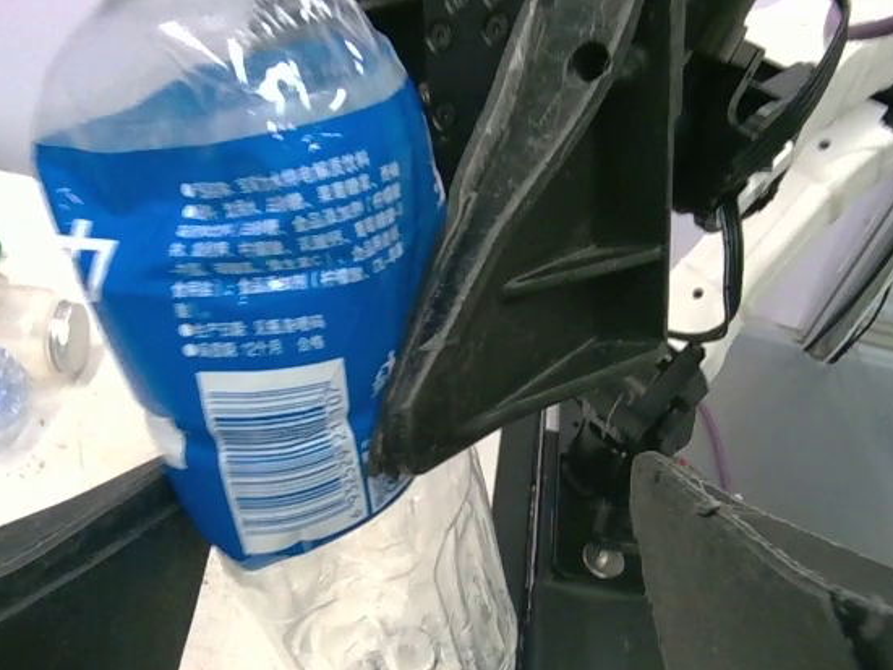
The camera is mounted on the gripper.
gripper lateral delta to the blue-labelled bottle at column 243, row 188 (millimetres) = left 20
